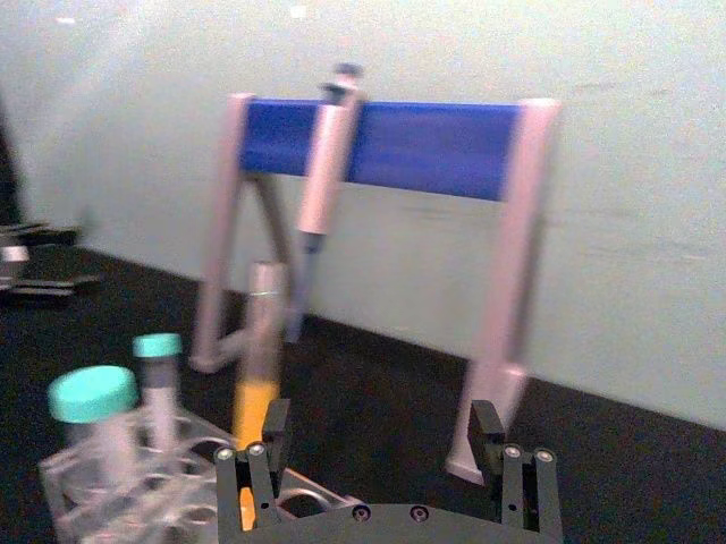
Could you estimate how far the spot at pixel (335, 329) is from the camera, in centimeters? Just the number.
56.1
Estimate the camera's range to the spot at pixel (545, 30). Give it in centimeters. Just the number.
38.2
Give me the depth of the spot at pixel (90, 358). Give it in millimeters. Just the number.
469
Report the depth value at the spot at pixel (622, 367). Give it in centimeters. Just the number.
43.0
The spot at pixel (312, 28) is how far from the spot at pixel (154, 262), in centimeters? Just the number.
46.3
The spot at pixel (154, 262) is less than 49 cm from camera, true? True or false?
false
